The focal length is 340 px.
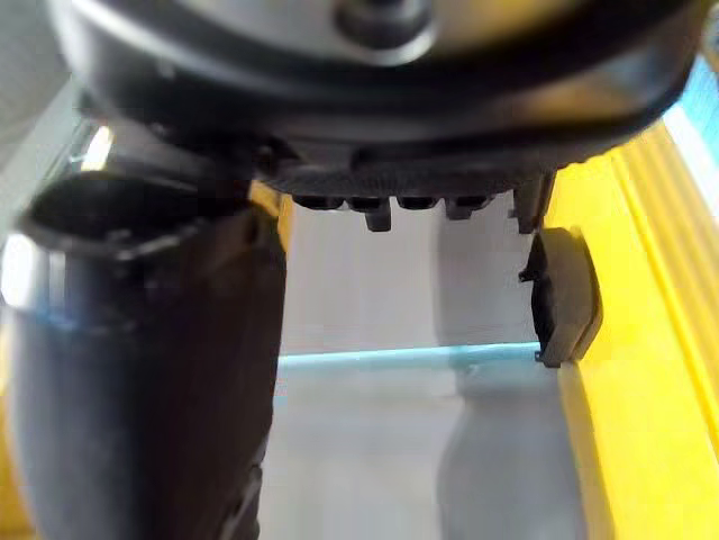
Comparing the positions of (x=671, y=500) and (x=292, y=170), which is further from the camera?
(x=671, y=500)

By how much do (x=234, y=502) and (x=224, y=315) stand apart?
0.04 metres

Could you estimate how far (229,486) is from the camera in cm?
6.2

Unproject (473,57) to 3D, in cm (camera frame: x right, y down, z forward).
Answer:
(1.4, -2.9, 4.5)

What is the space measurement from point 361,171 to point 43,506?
0.07 m

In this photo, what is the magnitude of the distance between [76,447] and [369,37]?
0.201 ft

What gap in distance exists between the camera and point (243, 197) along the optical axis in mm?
62

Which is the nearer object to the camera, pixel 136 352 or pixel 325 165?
pixel 136 352

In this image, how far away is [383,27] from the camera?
0.04 m

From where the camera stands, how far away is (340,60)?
0.153 feet

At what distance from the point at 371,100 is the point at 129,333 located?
0.04 meters

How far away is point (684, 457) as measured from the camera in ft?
0.64

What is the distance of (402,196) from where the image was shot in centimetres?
7.5

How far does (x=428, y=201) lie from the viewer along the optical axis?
0.271ft

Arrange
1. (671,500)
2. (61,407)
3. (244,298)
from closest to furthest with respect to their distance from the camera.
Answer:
(61,407) → (244,298) → (671,500)

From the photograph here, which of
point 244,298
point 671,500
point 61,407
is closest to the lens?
point 61,407

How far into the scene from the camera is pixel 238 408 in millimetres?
61

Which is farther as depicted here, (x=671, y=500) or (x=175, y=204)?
(x=671, y=500)

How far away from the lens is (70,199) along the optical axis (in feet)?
0.14

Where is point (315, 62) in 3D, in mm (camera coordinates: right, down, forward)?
(-7, -29, 46)

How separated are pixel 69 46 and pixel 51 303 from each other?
0.112 ft

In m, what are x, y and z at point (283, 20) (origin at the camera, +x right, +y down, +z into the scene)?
(-0.011, -0.033, 0.044)
